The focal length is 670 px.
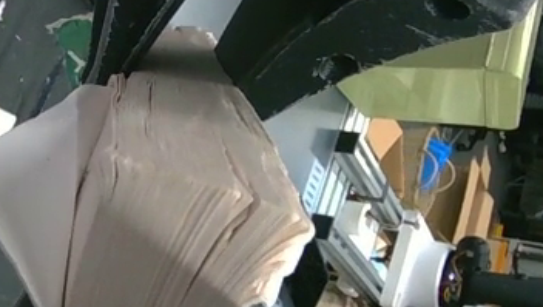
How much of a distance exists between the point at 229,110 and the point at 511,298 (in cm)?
97.7

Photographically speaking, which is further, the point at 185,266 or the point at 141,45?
the point at 141,45

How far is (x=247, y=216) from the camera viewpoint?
0.099m

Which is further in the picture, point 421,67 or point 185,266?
point 421,67

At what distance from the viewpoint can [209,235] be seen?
99 mm

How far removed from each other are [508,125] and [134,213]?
764 mm

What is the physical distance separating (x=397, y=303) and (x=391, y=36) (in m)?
0.961

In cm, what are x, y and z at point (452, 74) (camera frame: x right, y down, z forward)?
(17.8, -7.9, 72.5)

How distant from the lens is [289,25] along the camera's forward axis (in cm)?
15.1

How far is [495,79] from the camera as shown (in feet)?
2.336

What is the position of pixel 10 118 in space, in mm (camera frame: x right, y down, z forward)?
(-144, -20, 349)

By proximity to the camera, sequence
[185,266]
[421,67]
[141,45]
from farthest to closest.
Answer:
[421,67] > [141,45] > [185,266]

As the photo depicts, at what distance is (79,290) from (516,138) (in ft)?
15.405

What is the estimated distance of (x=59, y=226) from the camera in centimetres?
9.6

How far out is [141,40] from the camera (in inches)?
5.98

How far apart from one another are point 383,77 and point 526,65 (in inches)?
5.50

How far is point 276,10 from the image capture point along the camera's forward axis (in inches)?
6.42

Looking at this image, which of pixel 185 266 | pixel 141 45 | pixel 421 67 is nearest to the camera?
pixel 185 266

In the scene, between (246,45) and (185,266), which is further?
(246,45)

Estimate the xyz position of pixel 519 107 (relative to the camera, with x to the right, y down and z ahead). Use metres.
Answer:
(0.251, -0.047, 0.757)

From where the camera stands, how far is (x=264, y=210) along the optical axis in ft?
0.326

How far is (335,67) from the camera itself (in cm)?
15.3

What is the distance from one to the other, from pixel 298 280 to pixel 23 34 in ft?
1.557
